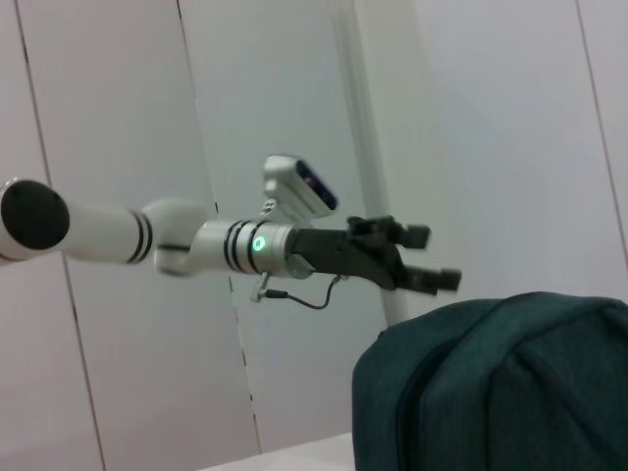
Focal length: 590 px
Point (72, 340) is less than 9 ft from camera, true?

yes

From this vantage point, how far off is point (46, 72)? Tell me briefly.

By my estimate, point (46, 72) is 4.7 ft from the camera.

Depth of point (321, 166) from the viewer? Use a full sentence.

Seen from the camera, point (321, 166) lies at a depth of 5.0 ft.

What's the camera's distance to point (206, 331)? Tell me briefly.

The range from the camera to point (206, 331) is 4.9 ft.

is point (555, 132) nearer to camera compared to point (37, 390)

yes

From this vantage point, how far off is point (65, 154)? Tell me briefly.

Along the camera's viewing axis, point (65, 154) is 4.7 ft out.

